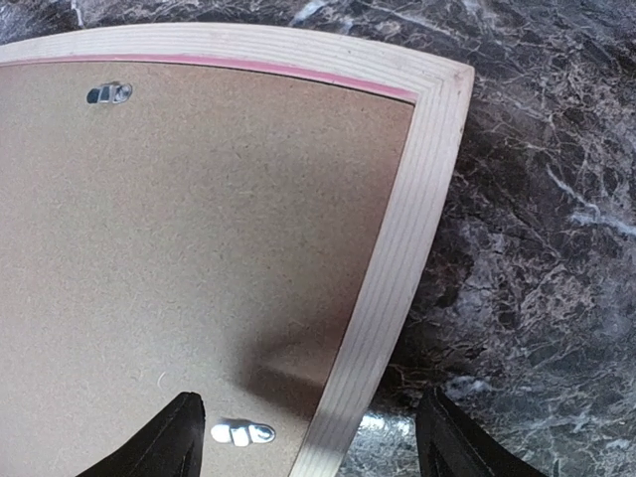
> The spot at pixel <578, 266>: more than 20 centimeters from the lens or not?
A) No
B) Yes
A
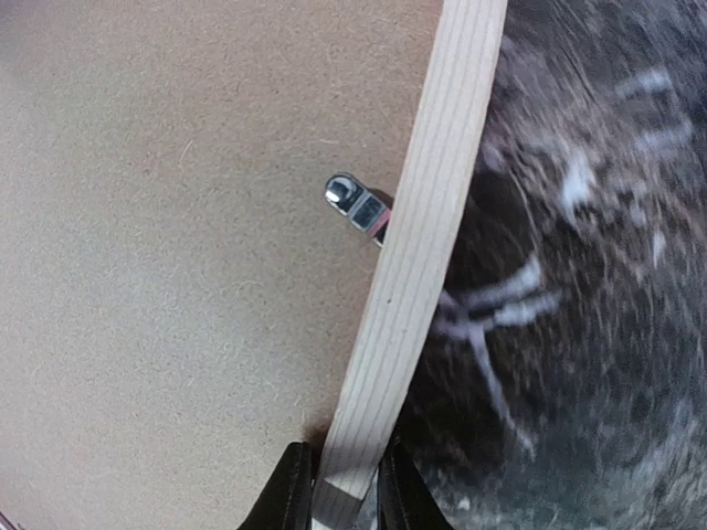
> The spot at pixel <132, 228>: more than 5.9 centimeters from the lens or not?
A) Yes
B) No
A
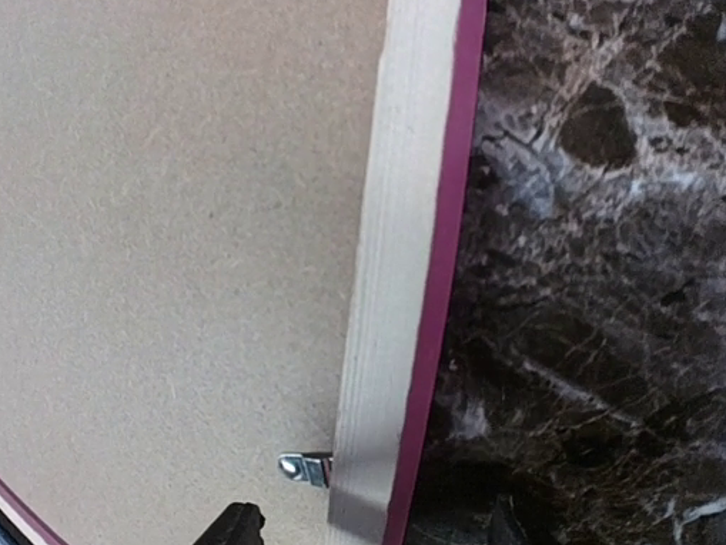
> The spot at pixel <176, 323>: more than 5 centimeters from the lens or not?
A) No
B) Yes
B
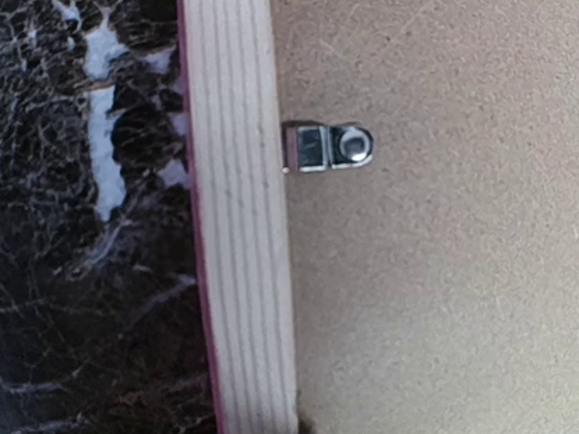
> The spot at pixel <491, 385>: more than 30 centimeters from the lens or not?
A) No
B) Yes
A
